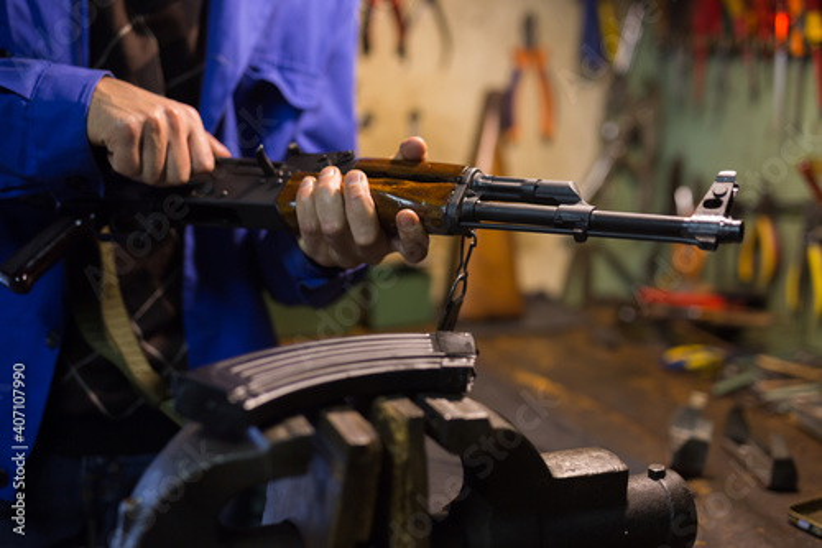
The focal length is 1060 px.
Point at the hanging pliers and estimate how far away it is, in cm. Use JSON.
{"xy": [544, 84], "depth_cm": 162.0}
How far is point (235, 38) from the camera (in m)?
0.656
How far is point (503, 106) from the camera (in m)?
1.592
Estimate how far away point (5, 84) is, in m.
0.571
